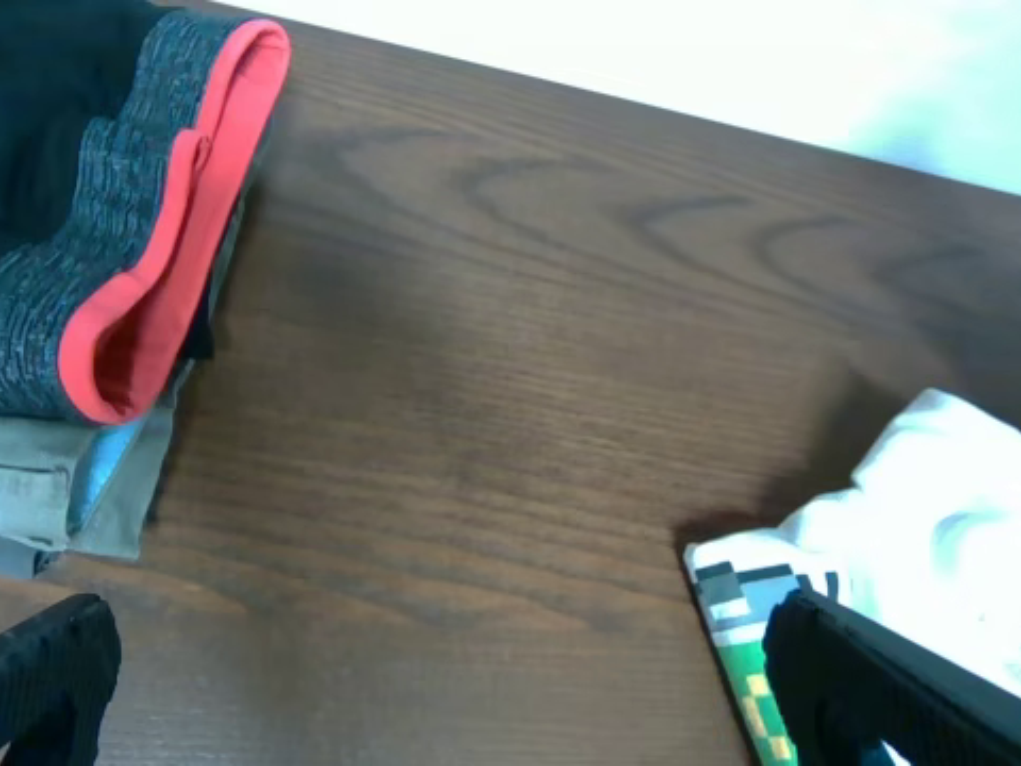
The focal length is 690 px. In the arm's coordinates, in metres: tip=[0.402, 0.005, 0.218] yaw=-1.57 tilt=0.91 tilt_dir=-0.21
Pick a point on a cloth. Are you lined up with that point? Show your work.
Cloth: at (953, 543)
Where the gripper would land if lowered straight down: (299, 670)
Gap right in the image ≈ 0.312 m
Gap up in the image ≈ 0.063 m
Image right, in the arm's axes = (cos(yaw), sin(yaw)) = (cos(-1.57), sin(-1.57)) = (0.001, -1.000)
Image up, in the arm's axes = (-sin(yaw), cos(yaw)) = (1.000, 0.001)
Move = gap right × image right + gap up × image up = 0.312 × (0.001, -1.000) + 0.063 × (1.000, 0.001) = (0.063, -0.312) m
Target = tip + move = (0.402, 0.005) + (0.063, -0.312) = (0.465, -0.307) m
Distance to move = √(0.063² + (-0.312)²) = 0.318 m
Lined up (within 0.02 m)? 0.318 ≥ 0.02, so no
